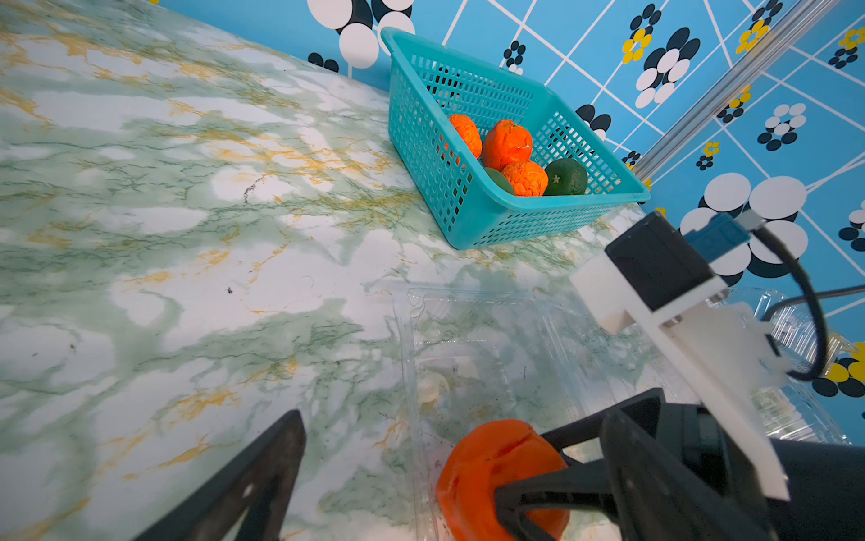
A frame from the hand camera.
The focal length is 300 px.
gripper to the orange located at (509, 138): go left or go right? right
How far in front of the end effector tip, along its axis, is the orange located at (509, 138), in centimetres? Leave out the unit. 39.9
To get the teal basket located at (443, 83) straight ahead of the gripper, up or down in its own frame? up
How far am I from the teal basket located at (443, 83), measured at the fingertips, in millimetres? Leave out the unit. 441
